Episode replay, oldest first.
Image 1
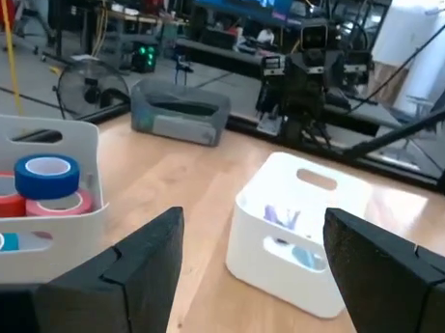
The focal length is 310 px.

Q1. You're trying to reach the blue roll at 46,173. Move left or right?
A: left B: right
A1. A

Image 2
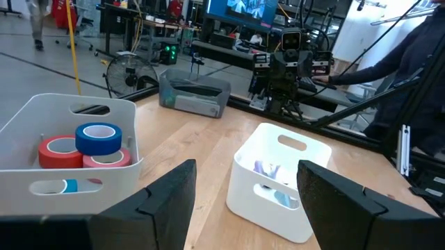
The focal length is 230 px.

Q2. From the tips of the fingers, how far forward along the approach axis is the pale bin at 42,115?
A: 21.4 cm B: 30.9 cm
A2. A

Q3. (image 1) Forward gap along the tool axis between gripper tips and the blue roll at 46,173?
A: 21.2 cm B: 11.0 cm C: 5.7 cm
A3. A

